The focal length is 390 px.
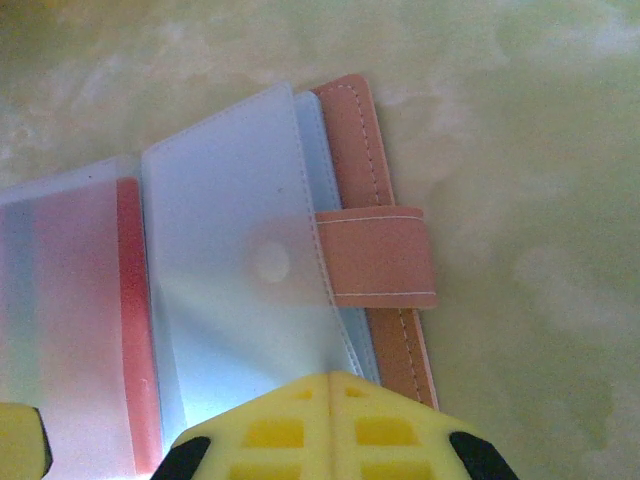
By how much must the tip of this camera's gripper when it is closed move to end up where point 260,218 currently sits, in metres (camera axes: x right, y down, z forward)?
(-0.017, -0.042, 0.001)

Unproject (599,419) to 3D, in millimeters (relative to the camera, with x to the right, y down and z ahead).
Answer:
(56, 36, 79)

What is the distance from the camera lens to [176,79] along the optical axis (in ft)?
0.429

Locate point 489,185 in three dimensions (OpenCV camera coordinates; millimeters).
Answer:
(39, -13, 91)

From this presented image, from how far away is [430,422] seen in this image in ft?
0.220

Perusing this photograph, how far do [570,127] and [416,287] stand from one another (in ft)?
0.162

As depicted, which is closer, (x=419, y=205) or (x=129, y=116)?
(x=419, y=205)

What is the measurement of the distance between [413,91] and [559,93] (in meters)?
0.033

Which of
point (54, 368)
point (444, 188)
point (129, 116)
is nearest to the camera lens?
point (444, 188)

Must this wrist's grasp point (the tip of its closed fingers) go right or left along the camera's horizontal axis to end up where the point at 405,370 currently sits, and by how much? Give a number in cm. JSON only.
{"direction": "right", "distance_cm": 1.8}

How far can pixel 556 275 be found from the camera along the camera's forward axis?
0.084 m

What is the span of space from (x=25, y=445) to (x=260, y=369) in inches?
1.85

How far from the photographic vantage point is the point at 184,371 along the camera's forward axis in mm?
104

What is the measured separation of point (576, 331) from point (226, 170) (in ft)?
0.289

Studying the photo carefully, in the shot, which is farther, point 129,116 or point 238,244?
point 129,116

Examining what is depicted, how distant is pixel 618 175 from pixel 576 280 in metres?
0.024

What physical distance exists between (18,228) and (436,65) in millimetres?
138

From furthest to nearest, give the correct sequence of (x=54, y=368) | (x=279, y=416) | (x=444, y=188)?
(x=54, y=368) → (x=444, y=188) → (x=279, y=416)

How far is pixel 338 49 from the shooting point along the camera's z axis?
0.109 m

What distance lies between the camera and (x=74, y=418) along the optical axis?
111 mm

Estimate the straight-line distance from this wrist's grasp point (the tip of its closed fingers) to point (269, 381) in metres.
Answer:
0.015

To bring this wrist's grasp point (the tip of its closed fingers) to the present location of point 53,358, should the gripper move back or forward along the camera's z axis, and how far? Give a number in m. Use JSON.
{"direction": "forward", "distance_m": 0.023}

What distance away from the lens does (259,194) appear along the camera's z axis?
0.094 m

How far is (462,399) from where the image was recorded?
0.089m

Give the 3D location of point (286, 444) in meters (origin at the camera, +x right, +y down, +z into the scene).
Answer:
(-0.007, 0.037, 0.071)

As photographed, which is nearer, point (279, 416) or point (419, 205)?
point (279, 416)

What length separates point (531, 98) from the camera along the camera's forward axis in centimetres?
8.9
